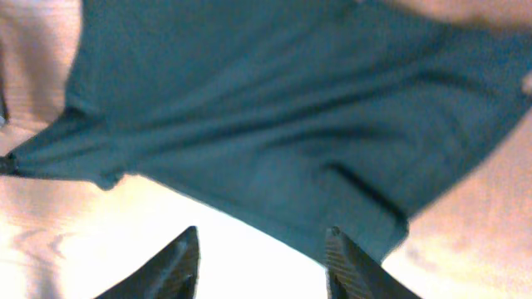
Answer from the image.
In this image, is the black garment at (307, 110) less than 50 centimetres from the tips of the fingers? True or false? true
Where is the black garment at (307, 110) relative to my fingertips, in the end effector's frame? right by 5.7 centimetres / down by 3.3 centimetres / forward by 27.8 centimetres
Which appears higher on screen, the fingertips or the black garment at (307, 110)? the black garment at (307, 110)
